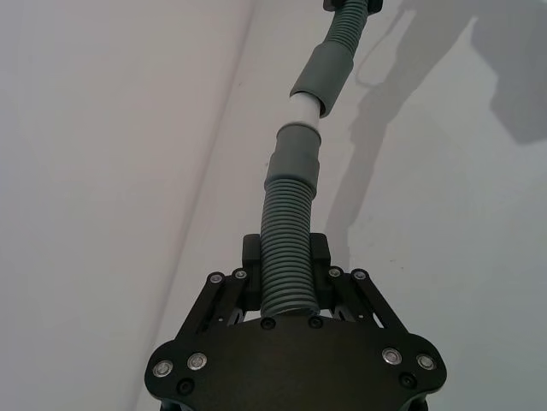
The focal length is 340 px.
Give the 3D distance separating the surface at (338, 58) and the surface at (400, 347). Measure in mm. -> 157 mm
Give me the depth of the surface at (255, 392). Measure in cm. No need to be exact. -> 8 cm
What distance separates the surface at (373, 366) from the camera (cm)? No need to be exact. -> 9 cm
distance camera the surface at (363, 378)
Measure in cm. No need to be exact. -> 8 cm
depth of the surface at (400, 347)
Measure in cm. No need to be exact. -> 9 cm
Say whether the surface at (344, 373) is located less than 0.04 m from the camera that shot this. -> nope
